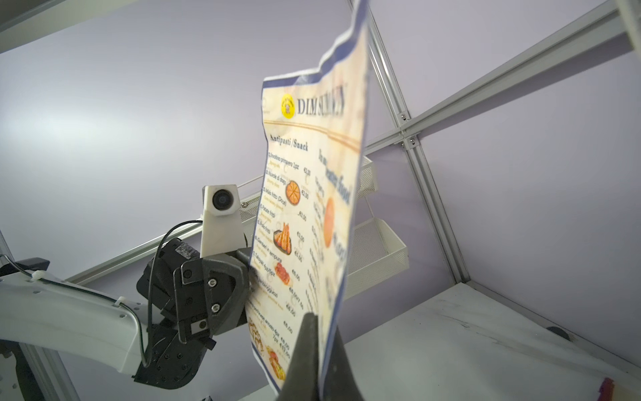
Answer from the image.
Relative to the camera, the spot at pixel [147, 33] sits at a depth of five hundred fifty-one millimetres.
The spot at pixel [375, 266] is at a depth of four hundred thirty-six millimetres.
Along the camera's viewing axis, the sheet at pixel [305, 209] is one hundred twelve millimetres out.
